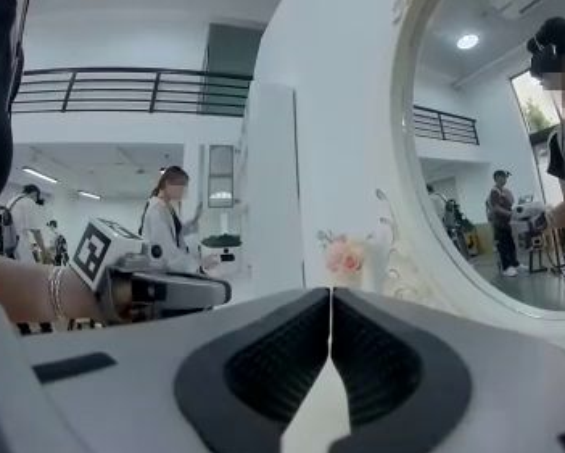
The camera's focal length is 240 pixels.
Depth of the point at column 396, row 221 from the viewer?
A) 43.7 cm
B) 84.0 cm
A)
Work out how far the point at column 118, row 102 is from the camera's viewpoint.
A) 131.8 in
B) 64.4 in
A)
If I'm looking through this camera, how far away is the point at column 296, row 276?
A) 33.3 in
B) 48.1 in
B)
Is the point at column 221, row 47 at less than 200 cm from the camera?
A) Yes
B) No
B)
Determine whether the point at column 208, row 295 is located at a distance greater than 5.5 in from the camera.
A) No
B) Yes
B)
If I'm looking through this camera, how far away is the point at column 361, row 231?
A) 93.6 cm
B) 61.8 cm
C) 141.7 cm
B)
